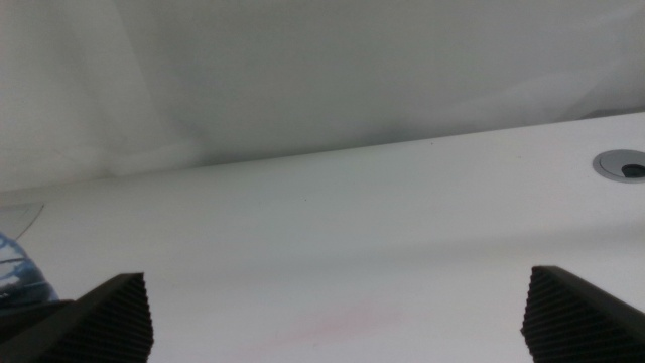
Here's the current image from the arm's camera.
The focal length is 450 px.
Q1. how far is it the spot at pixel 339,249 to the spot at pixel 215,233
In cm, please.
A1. The spot at pixel 215,233 lies at a distance from the spot at pixel 339,249 of about 13.8 centimetres.

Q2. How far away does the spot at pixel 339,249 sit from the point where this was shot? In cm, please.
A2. The spot at pixel 339,249 has a depth from the camera of 40.6 centimetres.

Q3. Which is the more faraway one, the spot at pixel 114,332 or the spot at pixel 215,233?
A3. Between the spot at pixel 114,332 and the spot at pixel 215,233, the greater distance from the camera belongs to the spot at pixel 215,233.

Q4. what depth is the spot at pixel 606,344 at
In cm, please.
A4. In camera coordinates, the spot at pixel 606,344 has a depth of 8.8 centimetres.

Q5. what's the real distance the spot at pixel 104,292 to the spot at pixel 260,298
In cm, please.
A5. The 3D distance between the spot at pixel 104,292 and the spot at pixel 260,298 comes to 28.1 centimetres.

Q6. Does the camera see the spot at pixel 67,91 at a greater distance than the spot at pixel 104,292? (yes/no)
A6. yes

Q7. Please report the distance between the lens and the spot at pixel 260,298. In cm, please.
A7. Relative to the camera, the spot at pixel 260,298 sits at a depth of 37.5 centimetres.

